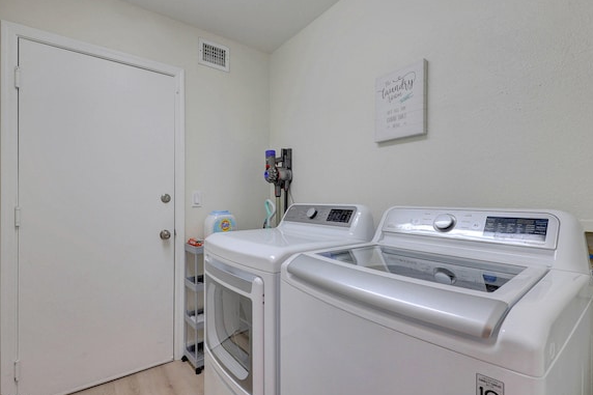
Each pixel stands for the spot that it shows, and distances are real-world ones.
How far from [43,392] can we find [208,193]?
1.53m

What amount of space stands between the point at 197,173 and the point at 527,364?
209cm

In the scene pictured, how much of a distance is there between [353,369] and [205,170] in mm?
1837

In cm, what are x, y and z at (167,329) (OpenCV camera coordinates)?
(-94, 96, 198)

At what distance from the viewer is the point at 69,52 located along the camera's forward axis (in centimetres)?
165

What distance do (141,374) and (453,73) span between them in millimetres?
2556

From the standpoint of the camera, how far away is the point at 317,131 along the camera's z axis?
2015mm

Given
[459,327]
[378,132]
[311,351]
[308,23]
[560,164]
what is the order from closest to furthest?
[459,327] < [311,351] < [560,164] < [378,132] < [308,23]

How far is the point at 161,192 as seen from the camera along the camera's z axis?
1.97 metres

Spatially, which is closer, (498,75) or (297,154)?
(498,75)

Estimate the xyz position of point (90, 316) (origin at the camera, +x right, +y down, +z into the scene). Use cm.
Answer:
(-130, 75, 171)

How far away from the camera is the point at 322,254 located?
1018 millimetres

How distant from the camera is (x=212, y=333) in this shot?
1.47 m

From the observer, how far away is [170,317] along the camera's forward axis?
6.54 ft

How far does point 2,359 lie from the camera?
4.74 ft

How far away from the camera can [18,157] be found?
4.90ft

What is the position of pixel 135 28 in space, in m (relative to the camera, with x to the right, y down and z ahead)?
(-1.11, -1.16, 1.89)

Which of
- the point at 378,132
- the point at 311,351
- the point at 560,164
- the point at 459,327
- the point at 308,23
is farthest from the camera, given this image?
the point at 308,23

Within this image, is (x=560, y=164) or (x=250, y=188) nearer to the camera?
(x=560, y=164)

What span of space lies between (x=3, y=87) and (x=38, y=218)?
72 centimetres

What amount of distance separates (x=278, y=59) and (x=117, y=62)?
126 centimetres

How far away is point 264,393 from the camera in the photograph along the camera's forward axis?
1037 mm

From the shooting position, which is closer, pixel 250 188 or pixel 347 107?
pixel 347 107
